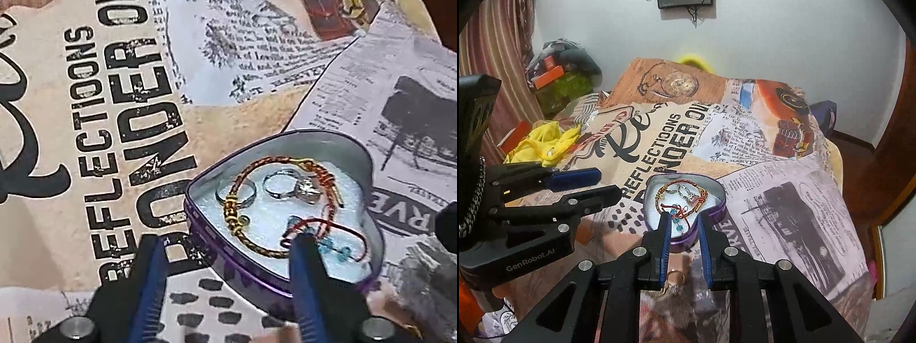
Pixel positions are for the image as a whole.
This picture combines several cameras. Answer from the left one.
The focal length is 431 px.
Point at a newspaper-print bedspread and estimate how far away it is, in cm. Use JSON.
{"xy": [6, 122], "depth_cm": 25.7}
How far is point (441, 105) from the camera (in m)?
0.296
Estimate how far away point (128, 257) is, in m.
0.215
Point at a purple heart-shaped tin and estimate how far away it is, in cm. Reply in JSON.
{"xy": [357, 167], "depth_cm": 22.5}
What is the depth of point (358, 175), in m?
0.221
